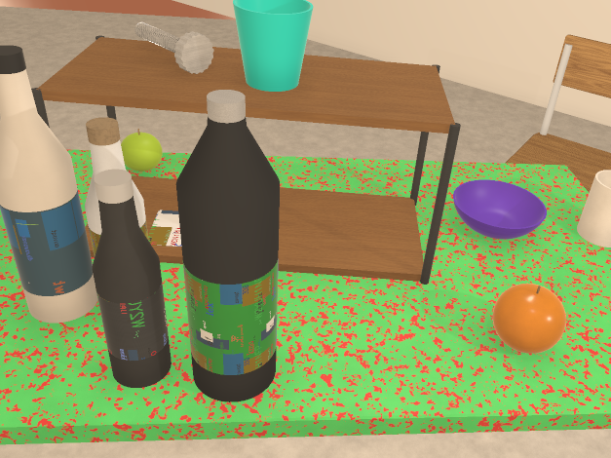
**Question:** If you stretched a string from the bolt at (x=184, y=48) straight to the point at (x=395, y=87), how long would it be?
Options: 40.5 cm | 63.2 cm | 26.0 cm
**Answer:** 26.0 cm

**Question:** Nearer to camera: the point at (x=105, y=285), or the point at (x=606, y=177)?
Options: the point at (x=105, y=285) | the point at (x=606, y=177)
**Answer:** the point at (x=105, y=285)

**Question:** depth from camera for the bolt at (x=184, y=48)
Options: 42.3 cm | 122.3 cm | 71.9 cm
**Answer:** 71.9 cm

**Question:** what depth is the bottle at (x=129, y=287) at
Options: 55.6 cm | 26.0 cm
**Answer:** 55.6 cm

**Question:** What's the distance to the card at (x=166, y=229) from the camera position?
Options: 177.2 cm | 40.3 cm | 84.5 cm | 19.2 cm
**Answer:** 84.5 cm

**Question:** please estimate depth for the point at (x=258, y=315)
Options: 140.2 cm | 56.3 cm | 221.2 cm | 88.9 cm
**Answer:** 56.3 cm

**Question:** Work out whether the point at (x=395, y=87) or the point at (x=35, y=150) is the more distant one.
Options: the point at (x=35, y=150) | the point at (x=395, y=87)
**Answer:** the point at (x=395, y=87)

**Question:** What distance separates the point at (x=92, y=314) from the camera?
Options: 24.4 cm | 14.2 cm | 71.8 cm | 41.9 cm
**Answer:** 71.8 cm

